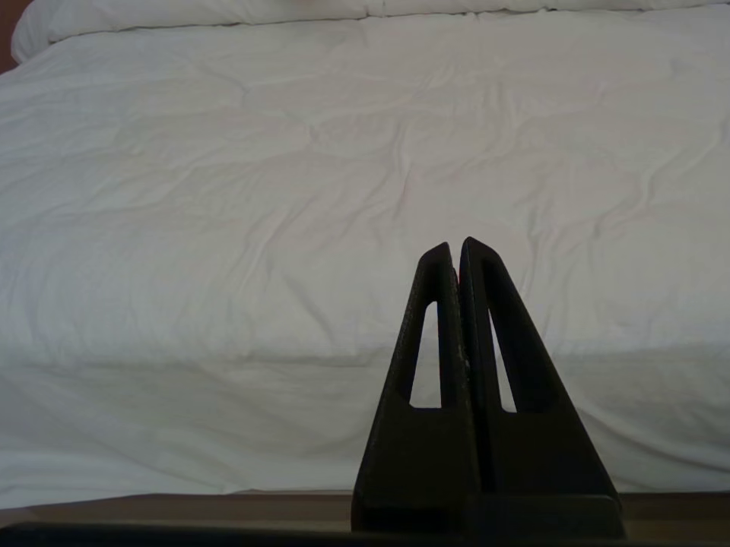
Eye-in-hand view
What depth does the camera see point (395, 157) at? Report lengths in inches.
26.2 in.
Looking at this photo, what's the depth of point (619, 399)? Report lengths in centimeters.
45.3 cm.
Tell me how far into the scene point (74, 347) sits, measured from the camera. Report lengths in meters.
0.509 m.
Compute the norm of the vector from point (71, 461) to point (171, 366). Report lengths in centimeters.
23.9 cm.
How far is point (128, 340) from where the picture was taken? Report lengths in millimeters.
499 mm.
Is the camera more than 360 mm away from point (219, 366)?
Yes.
